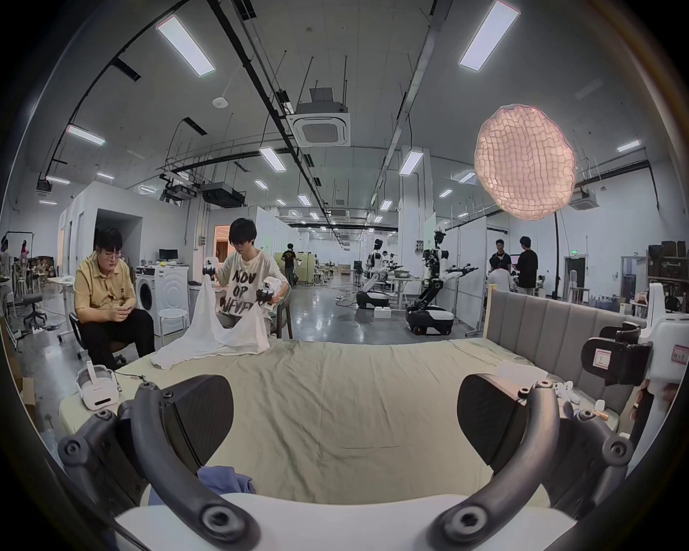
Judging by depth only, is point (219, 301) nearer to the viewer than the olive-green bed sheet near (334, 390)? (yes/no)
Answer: no
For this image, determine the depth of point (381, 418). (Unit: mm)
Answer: approx. 534 millimetres
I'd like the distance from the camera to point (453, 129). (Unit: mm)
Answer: approx. 4216 millimetres
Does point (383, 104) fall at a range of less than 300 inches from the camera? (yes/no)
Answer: yes
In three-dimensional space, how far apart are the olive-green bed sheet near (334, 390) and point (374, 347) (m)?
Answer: approx. 0.502 metres
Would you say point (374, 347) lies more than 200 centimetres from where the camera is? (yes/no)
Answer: no
